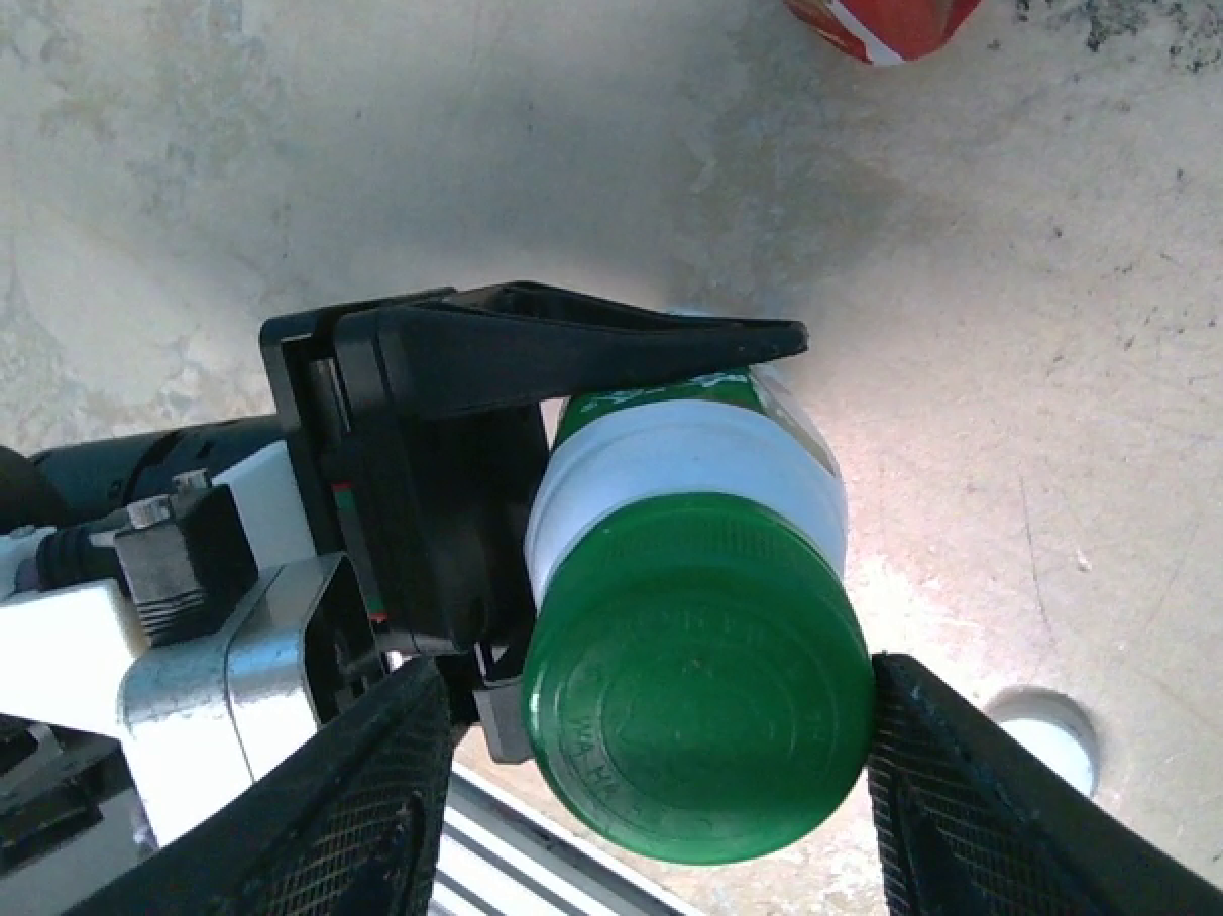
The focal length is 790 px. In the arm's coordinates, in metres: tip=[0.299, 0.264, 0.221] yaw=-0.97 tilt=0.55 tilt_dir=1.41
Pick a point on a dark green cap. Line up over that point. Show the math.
Dark green cap: pixel (697, 684)
Where the gripper would land: (658, 696)
Error right in the picture ≈ 0.008 m
Error up in the picture ≈ 0.006 m
Picture right, in the arm's axes = (cos(yaw), sin(yaw)) = (cos(-0.97), sin(-0.97)) = (0.565, -0.825)
Picture up, in the arm's axes = (-sin(yaw), cos(yaw)) = (0.825, 0.565)
Move = error right × picture right + error up × picture up = 0.008 × (0.565, -0.825) + 0.006 × (0.825, 0.565) = (0.009, -0.003) m
Target = tip + move = (0.299, 0.264) + (0.009, -0.003) = (0.308, 0.261) m
Distance to move = √(0.009² + (-0.003)²) = 0.009 m
Lined up already (within 0.02 m)? 0.009 < 0.02, so yes
